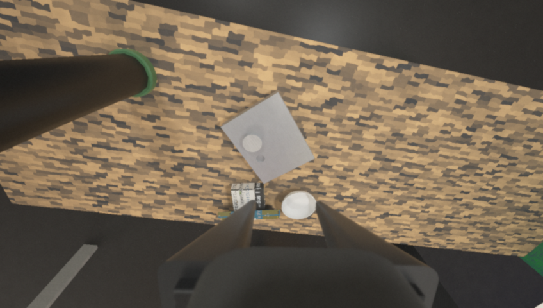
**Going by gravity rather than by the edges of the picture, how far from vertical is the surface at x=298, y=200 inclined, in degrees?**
90

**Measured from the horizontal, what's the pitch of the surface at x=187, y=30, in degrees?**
0

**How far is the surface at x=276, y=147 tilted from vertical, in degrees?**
90

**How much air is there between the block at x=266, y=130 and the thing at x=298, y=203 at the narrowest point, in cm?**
7

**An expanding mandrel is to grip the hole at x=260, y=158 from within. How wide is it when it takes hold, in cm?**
2

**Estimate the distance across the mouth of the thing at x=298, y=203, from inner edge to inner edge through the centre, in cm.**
10

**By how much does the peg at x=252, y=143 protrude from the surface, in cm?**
1

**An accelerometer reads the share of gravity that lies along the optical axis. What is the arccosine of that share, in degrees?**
29

